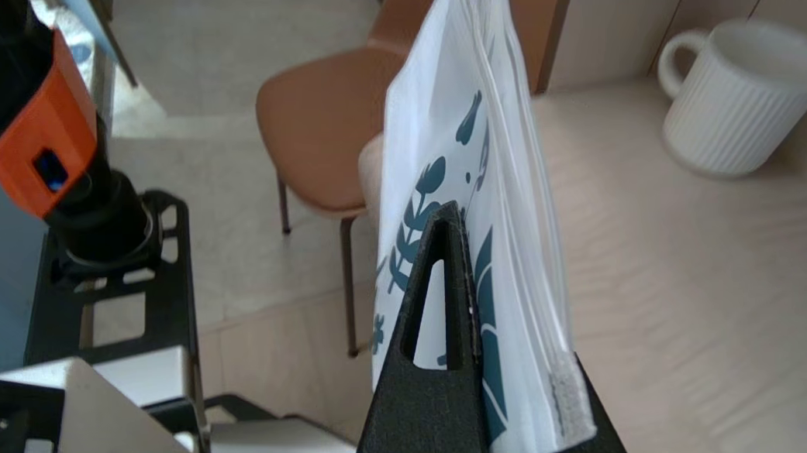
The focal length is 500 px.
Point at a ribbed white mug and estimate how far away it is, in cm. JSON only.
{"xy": [739, 101], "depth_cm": 36.8}
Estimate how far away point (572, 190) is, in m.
0.419
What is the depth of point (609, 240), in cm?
38.6
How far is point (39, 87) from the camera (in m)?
0.365
